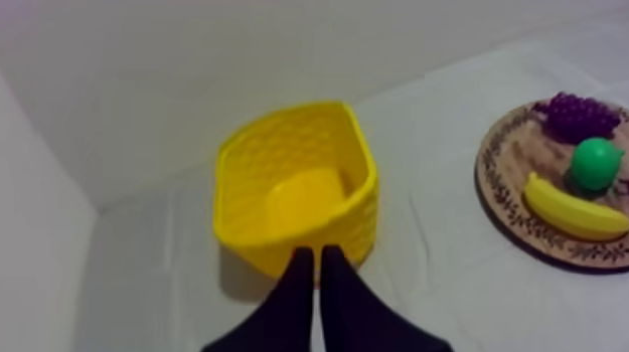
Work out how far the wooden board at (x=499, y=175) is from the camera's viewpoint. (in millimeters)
484 millimeters.
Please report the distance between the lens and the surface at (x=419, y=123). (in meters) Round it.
0.64 meters.
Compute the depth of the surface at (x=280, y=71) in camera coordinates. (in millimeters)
675 millimeters.
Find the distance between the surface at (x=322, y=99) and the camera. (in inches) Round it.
28 inches.
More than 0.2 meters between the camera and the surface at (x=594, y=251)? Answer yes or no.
Yes.
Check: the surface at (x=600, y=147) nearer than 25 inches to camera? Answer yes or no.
Yes.
